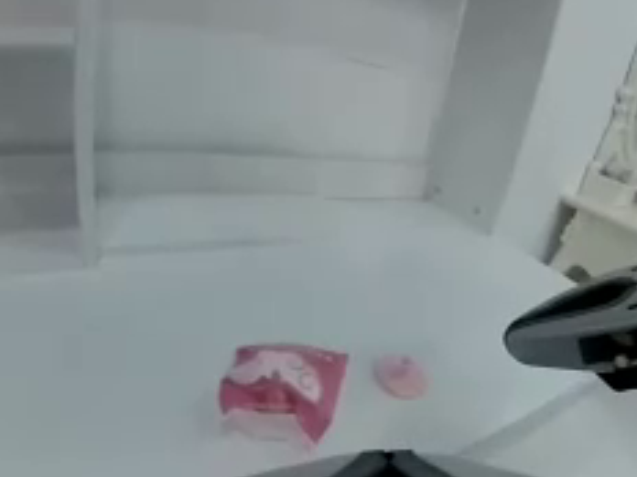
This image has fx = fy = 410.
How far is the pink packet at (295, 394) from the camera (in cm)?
31.1
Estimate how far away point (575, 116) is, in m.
1.27
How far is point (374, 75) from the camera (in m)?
0.79
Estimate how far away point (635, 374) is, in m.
0.24
